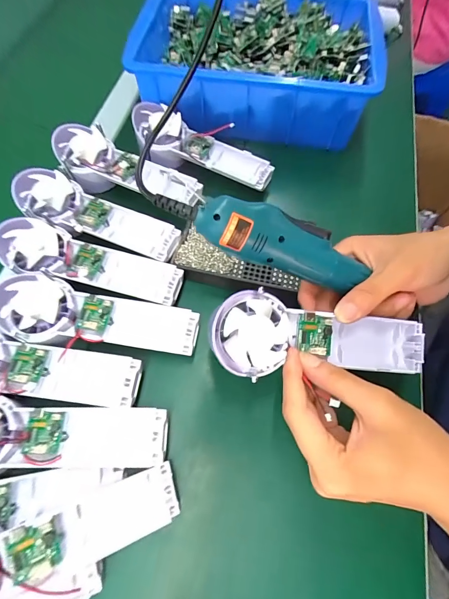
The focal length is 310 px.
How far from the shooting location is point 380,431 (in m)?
0.189

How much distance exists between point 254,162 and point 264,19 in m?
0.207

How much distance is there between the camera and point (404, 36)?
21.08 inches

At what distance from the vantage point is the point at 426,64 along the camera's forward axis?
0.839 m

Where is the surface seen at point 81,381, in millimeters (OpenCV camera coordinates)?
(-120, 69, 259)

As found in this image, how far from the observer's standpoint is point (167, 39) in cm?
41.8

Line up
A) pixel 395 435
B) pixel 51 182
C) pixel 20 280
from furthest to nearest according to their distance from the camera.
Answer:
pixel 51 182 → pixel 20 280 → pixel 395 435

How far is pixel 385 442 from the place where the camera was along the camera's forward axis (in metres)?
0.185

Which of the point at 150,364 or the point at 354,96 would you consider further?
the point at 354,96

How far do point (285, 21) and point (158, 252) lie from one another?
36.2 centimetres

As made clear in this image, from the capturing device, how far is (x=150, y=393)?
10.71 inches

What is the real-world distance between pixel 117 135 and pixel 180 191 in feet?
0.396

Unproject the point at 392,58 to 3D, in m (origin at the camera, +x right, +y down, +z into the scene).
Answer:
(0.299, -0.428, 0.549)

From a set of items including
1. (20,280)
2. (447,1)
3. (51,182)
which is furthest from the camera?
(447,1)

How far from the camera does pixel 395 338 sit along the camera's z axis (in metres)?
0.262

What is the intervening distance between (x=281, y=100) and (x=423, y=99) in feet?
2.944

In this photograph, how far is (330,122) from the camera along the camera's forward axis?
0.377 meters

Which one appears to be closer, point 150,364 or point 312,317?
point 312,317

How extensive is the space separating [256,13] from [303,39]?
84mm

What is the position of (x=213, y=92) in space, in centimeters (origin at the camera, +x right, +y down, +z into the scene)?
(-1.2, -23.8, 35.6)

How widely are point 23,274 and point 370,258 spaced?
30.6cm

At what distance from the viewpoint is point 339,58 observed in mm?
376

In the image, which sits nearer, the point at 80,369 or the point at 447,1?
the point at 80,369
